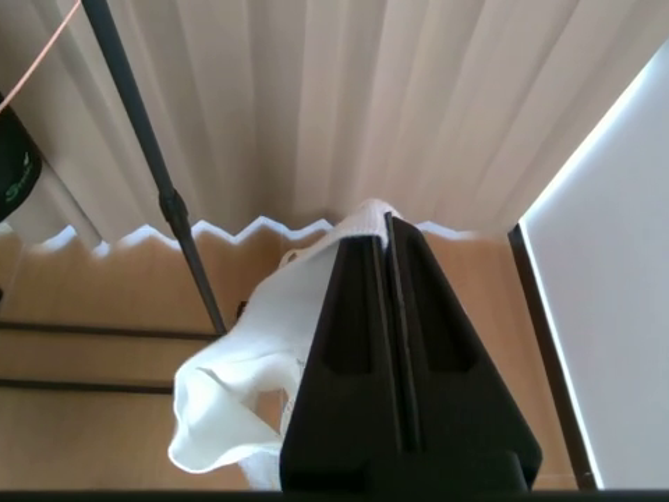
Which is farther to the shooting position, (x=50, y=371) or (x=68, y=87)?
(x=50, y=371)

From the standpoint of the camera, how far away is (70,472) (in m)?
1.17

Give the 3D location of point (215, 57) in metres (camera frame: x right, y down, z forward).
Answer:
(-0.255, -0.413, 0.982)

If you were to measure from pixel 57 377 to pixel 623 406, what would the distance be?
1.48 meters

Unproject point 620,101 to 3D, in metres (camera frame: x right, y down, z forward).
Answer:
(0.712, -0.372, 1.109)

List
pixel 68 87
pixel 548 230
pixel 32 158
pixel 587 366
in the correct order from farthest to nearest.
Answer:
pixel 548 230
pixel 587 366
pixel 68 87
pixel 32 158

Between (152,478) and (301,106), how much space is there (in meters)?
1.01

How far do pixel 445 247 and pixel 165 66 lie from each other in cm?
104.2

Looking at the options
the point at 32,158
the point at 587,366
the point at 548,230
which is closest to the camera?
the point at 32,158

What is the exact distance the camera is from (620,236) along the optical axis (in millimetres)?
1094

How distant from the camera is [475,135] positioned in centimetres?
122.0

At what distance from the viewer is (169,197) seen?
61.1 centimetres

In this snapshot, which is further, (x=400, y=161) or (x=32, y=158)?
(x=400, y=161)

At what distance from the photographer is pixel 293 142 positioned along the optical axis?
121.0 centimetres

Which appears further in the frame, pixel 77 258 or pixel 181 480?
pixel 77 258

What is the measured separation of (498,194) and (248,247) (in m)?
0.84

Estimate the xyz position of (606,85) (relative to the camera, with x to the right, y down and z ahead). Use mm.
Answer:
(655, -397, 1074)

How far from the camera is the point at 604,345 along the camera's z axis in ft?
3.73

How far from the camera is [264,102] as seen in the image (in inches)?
44.62

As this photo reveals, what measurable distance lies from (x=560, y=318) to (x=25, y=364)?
154.4cm

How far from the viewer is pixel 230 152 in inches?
48.33

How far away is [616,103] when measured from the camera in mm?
1121

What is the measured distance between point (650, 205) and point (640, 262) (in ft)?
0.43
